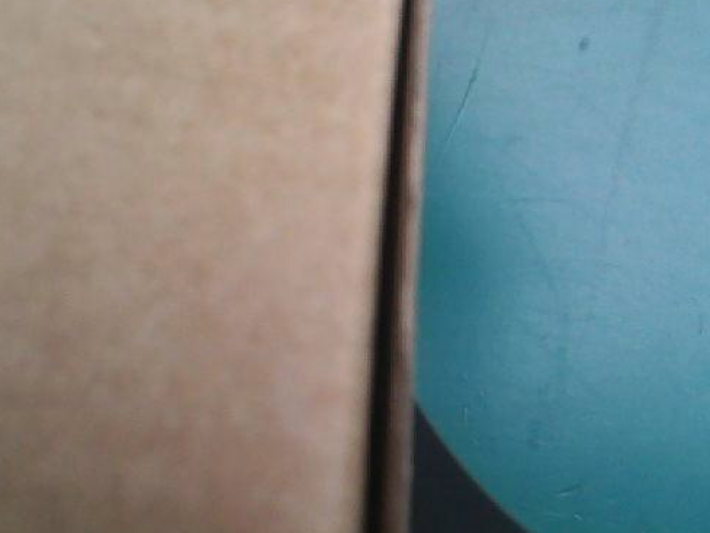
Looking through the camera, the spot at pixel <574, 183> is about 24.2 cm away.
In camera coordinates, the spot at pixel <514, 177> has a depth of 24.4 cm.
Along the camera's viewing axis, the spot at pixel <565, 352> is 25.1 cm out.
From the look of it, the spot at pixel <476, 157> is 24.5 cm from the camera.
distance from the spot at pixel <603, 270> to the spot at pixel <476, 157> is roughly 5.7 cm
The distance separating the spot at pixel <574, 183> and the spot at pixel <565, 352> is roughly 5.8 cm.
Relative to the camera, the spot at pixel <603, 270> sits at a depth of 24.5 cm.
